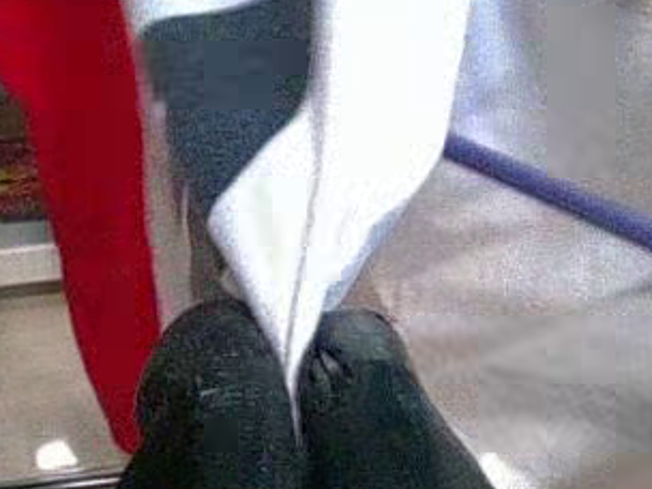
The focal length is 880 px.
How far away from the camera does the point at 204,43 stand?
11.2 centimetres

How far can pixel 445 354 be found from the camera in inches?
8.81

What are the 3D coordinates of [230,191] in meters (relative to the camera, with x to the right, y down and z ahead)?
(-0.010, -0.005, 0.090)

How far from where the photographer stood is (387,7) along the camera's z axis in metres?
0.110

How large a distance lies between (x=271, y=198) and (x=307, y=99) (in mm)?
14

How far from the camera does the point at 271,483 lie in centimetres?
6.3

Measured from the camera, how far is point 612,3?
0.211m

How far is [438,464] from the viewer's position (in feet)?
0.221

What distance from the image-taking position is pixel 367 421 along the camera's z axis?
7.1cm

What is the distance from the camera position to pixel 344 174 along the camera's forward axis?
9.5 centimetres

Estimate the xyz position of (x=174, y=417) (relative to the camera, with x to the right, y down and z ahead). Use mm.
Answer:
(-12, 14, 69)

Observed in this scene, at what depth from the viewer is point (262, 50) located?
0.349ft

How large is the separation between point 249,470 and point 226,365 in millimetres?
11

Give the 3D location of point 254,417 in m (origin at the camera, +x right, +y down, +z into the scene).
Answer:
(-0.006, 0.014, 0.068)
